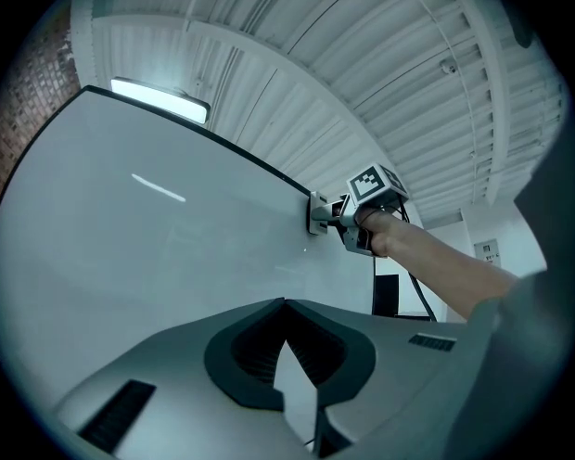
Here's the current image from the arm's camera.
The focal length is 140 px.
Operator: Estimate depth: the spot at <378, 265>. Tell me briefly.
Robot: The spot at <378, 265> is at a depth of 273.5 cm.
Operator: Estimate depth: the spot at <279, 106>. Tell me briefly.
Robot: The spot at <279, 106> is at a depth of 108.0 cm.
Operator: Estimate depth: the spot at <239, 111>. Tell me briefly.
Robot: The spot at <239, 111> is at a depth of 116.0 cm.
Operator: Estimate depth: the spot at <304, 164>. Tell me briefly.
Robot: The spot at <304, 164> is at a depth of 177.5 cm.
Operator: Estimate depth: the spot at <354, 127>. Tell me briefly.
Robot: The spot at <354, 127> is at a depth of 98.9 cm.
Operator: Estimate depth: the spot at <342, 258>. Tell me briefly.
Robot: The spot at <342, 258> is at a depth of 47.4 cm.
